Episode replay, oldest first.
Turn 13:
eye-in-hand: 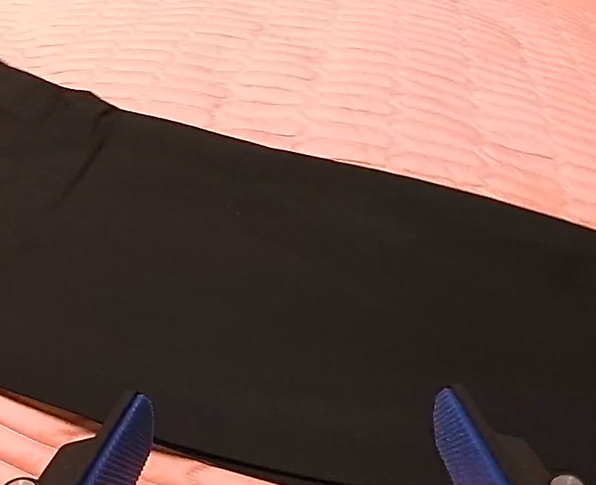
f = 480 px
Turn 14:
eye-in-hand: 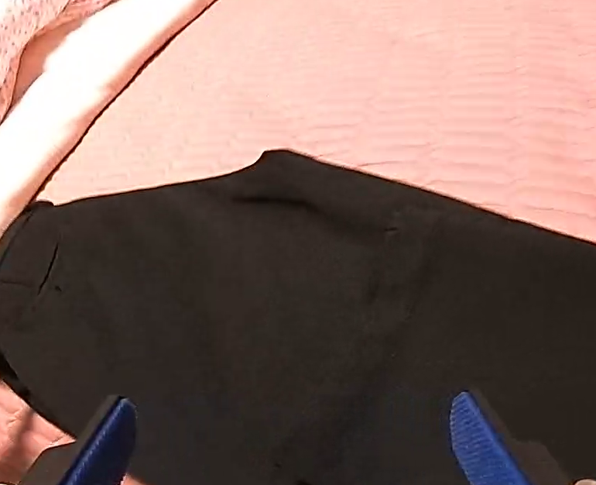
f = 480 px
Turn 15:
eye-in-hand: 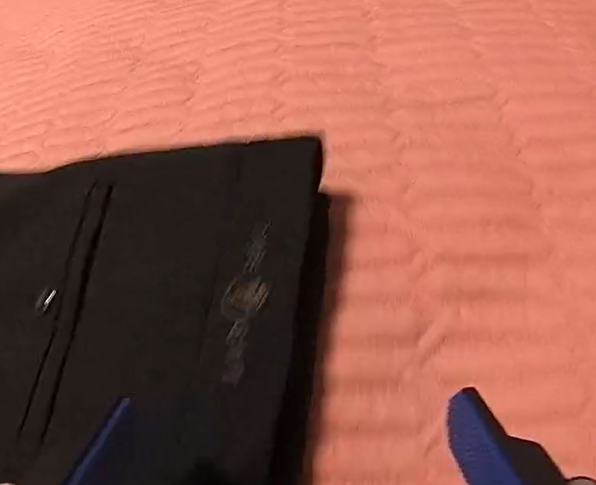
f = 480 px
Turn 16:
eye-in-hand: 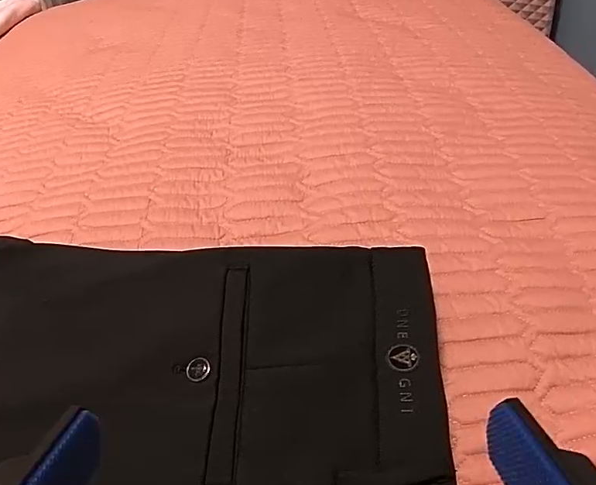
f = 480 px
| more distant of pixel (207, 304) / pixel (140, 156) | pixel (140, 156) |
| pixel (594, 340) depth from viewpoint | 27.4 cm |
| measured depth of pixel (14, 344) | 27.4 cm |
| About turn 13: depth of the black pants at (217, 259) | 25.2 cm |
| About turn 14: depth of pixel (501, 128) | 33.0 cm |
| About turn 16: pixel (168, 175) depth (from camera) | 42.0 cm |
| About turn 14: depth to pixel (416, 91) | 40.1 cm |
